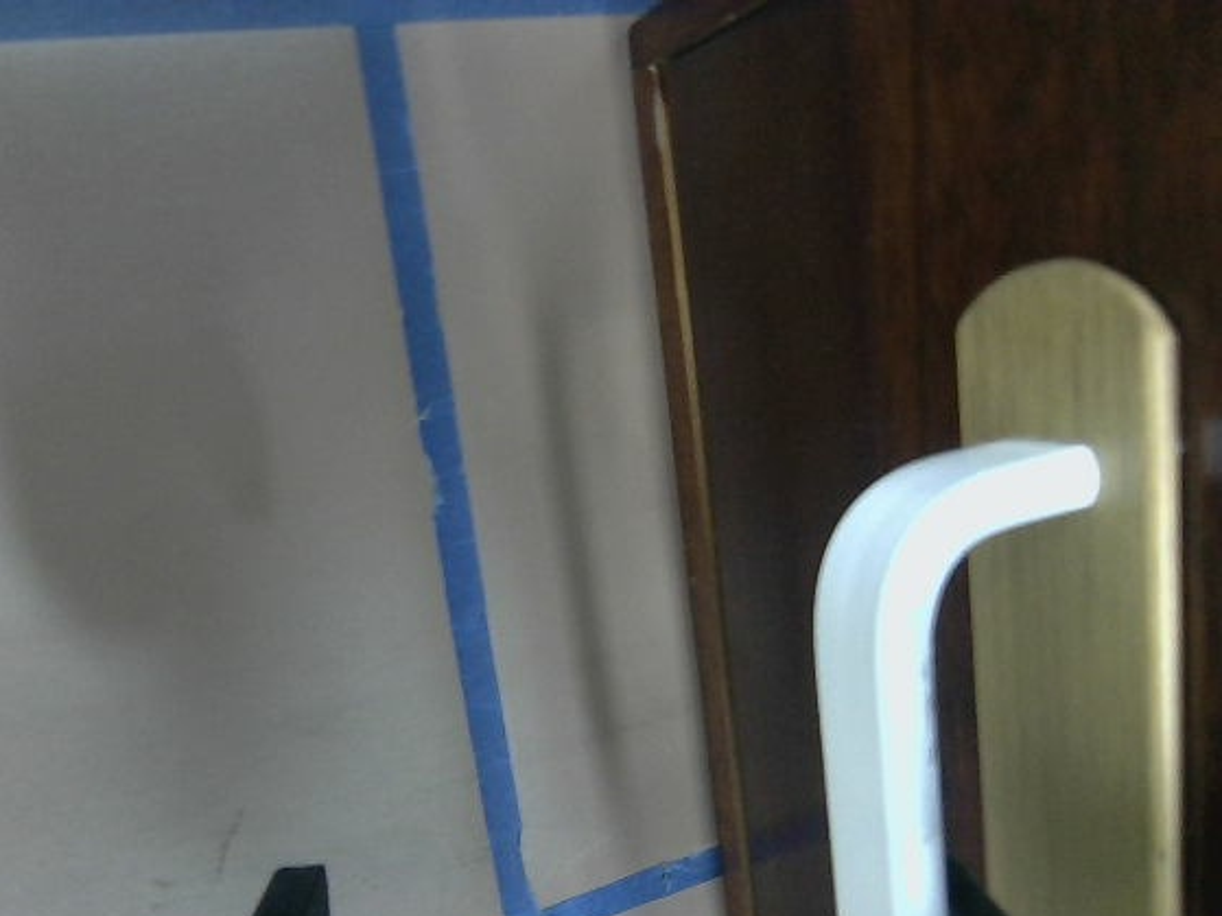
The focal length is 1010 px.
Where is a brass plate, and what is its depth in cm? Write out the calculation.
Pixel: (1072, 654)
Endpoints: (973, 635), (1178, 631)
Size in the image = sqrt((1178 - 973)^2 + (635 - 631)^2) = 205 px
Real size ≈ 3.0 cm
Distance from the camera = focal length * real size / size in the image = 1010 * 3.0 / 205 = 14.8 cm
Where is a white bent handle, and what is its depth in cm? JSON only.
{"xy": [882, 744], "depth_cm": 13.5}
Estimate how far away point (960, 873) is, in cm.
14.0
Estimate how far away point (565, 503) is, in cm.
26.7
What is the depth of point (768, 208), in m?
0.215
